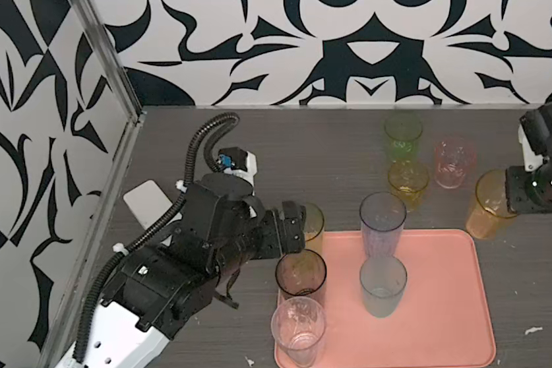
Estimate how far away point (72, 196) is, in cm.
103.2
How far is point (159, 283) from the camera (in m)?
0.475
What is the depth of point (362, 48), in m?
1.161
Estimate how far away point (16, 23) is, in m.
0.873
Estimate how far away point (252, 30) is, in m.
1.122
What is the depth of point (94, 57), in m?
1.130
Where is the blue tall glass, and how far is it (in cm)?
(382, 221), 86.9 cm
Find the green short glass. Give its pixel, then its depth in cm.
(403, 130), 107.7 cm
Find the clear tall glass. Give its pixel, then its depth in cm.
(299, 322), 82.8 cm
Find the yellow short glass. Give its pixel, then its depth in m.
(400, 179), 1.020 m
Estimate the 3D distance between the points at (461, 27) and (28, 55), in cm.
86.0
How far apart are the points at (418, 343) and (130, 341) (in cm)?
55.3
